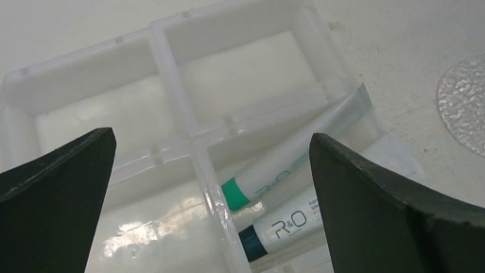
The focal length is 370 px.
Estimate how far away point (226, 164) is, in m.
0.365
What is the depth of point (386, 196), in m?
0.084
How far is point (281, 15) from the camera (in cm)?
40.0
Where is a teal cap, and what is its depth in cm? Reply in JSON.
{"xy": [236, 198], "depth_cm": 33.4}
